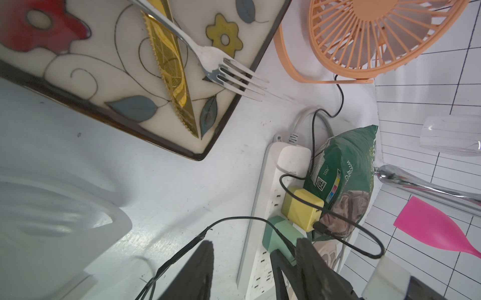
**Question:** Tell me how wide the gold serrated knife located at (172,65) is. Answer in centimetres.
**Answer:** My estimate is 1.7 cm.

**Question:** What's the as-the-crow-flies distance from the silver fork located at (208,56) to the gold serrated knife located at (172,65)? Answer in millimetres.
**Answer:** About 30 mm apart.

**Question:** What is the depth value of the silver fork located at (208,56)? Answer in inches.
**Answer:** About 5.4 in.

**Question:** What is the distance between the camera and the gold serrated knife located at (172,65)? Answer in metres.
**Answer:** The camera is 0.124 m from the gold serrated knife located at (172,65).

